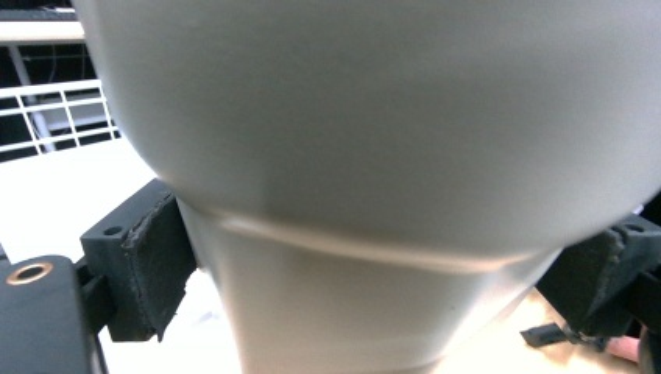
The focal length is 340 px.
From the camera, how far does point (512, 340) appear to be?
0.385 m

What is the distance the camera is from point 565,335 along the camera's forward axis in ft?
1.215

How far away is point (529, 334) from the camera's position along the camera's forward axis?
38.0cm

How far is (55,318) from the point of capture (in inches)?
2.18
